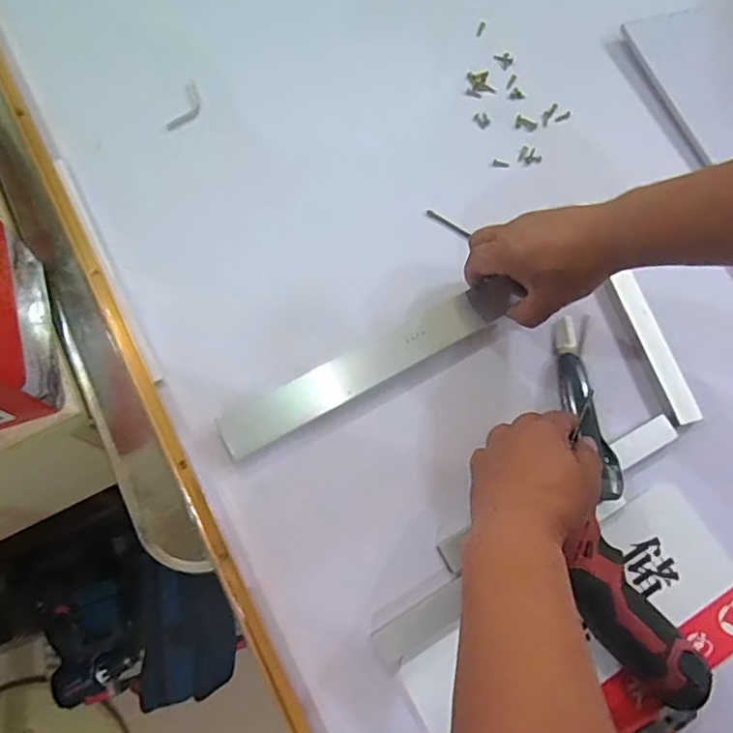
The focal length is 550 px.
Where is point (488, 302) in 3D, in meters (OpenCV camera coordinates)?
(0.118, -0.062, 0.529)

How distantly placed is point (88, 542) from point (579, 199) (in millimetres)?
1068

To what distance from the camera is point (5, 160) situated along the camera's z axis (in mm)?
607

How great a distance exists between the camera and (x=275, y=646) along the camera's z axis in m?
0.436

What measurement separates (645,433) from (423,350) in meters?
0.219

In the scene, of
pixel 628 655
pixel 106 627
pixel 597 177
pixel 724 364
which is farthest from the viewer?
pixel 106 627

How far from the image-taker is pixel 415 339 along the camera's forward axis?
0.519 metres

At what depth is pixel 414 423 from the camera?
52.0 centimetres

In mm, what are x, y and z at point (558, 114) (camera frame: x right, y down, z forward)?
(229, -300, 651)

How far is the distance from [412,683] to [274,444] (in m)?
0.226

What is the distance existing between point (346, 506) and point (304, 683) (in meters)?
0.142

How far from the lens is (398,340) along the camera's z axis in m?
0.523

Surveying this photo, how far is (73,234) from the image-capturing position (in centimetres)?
54.6

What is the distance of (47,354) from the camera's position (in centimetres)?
49.9

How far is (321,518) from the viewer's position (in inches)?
19.16

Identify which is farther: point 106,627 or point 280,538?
point 106,627

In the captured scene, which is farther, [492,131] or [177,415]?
[492,131]

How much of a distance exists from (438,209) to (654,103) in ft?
1.029

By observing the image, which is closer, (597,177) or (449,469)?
(449,469)

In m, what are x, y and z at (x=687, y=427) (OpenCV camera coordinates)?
(0.302, 0.058, 0.515)

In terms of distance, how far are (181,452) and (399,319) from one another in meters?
0.240

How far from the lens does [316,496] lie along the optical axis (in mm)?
494

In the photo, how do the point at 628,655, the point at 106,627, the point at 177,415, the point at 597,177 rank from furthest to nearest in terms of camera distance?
the point at 106,627
the point at 597,177
the point at 177,415
the point at 628,655
